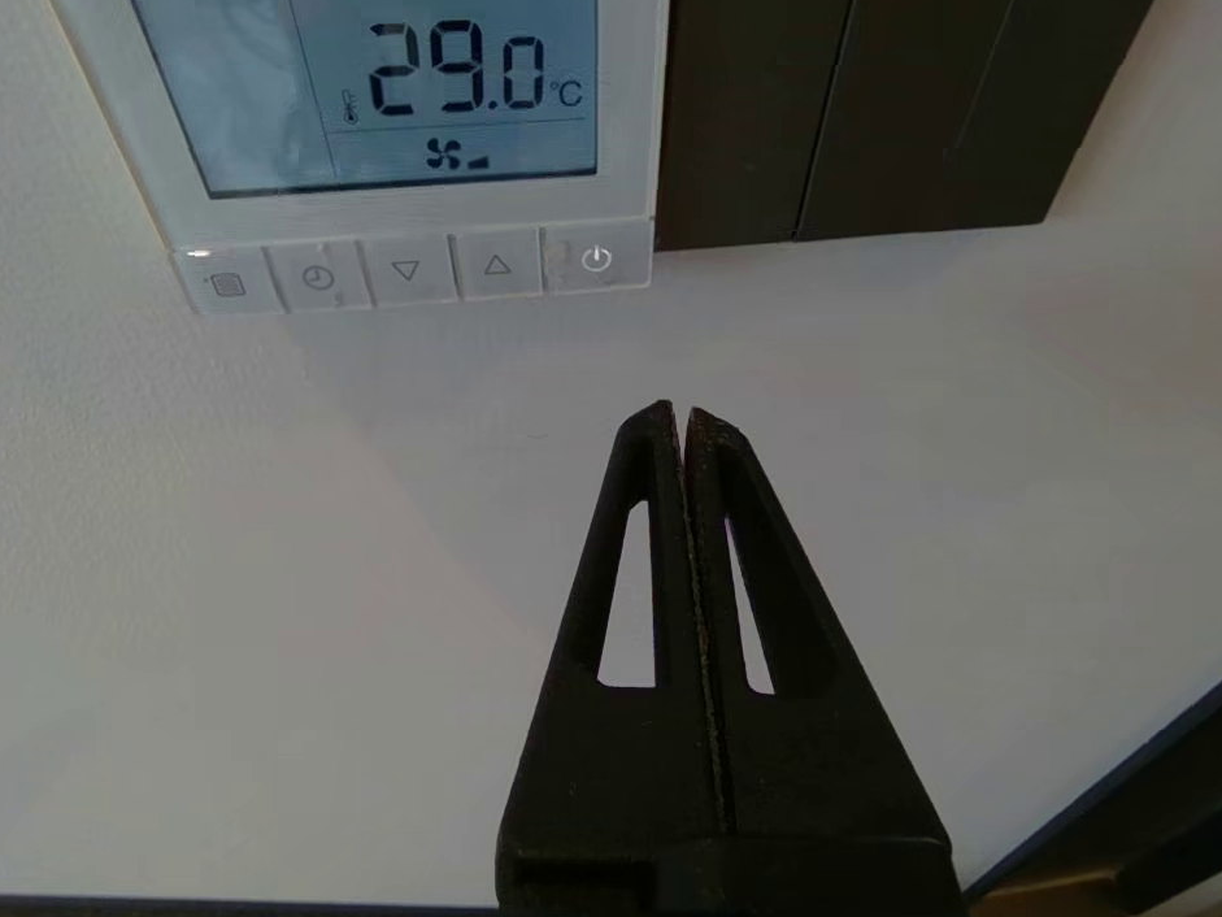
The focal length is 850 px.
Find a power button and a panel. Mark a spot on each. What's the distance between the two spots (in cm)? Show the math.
Power button: pixel (596, 259), depth ~ 15.0 cm
Panel: pixel (631, 112), depth ~ 13.1 cm
Offset across the image ~ 1.9 cm
Depth offset = 15.0 - 13.1 = 1.9 cm
Total distance = sqrt(offset across the image**2 + depth offset**2) = sqrt(1.9**2 + 1.9**2) = 2.7 cm
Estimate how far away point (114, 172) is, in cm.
14.5
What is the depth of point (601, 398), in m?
0.203
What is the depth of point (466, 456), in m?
0.211
